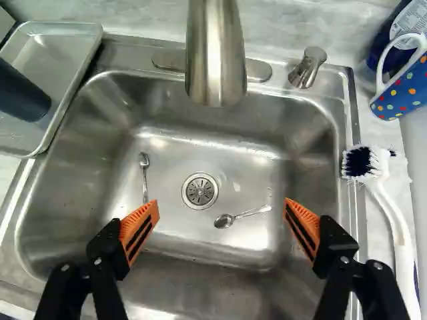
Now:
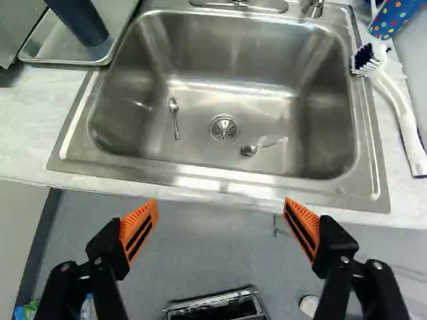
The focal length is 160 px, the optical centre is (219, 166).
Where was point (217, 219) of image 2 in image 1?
hidden
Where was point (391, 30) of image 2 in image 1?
[400, 114]
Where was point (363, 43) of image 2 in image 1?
[361, 126]
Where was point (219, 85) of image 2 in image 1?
[197, 139]
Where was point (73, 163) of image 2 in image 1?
[3, 282]
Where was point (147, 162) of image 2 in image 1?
hidden
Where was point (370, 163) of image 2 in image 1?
hidden
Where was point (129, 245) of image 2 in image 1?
on the gripper
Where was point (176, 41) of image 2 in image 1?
[142, 98]
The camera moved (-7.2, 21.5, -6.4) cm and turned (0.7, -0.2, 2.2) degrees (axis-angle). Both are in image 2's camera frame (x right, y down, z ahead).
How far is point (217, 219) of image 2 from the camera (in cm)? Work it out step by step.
Same point in image 1: hidden, so can't triangulate
Depth ≈ 111.1 cm
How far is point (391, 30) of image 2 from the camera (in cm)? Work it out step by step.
Same point in image 1: (400, 114)
Lens distortion: too large to triangulate
Depth ≈ 35.4 cm
